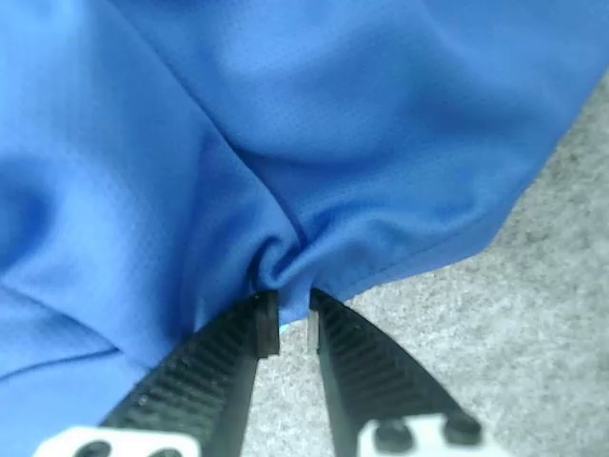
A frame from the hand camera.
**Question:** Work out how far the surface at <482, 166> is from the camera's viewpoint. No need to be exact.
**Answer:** approximately 11 centimetres

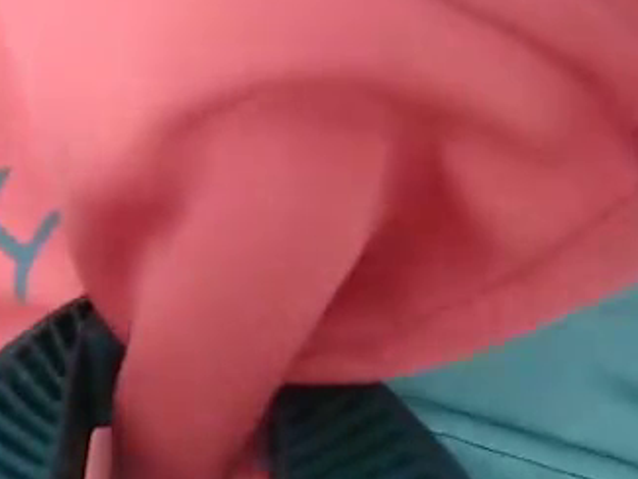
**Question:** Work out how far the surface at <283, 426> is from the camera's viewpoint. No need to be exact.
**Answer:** approximately 11 centimetres

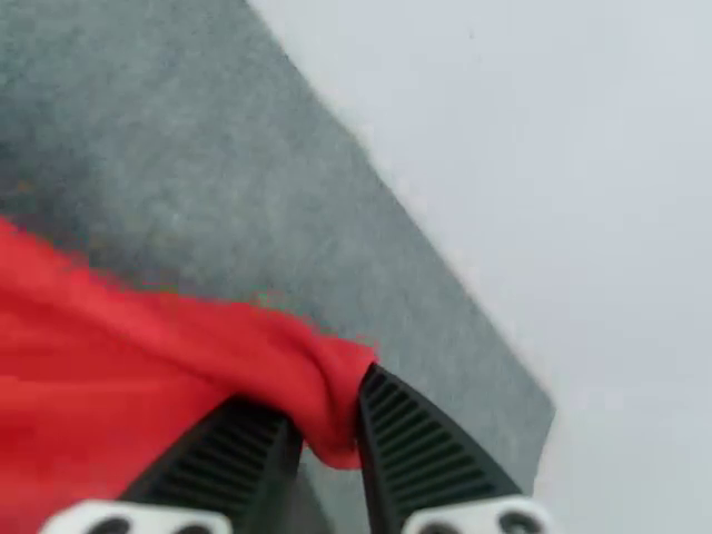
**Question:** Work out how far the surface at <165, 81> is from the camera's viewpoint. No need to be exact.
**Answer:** approximately 33 centimetres

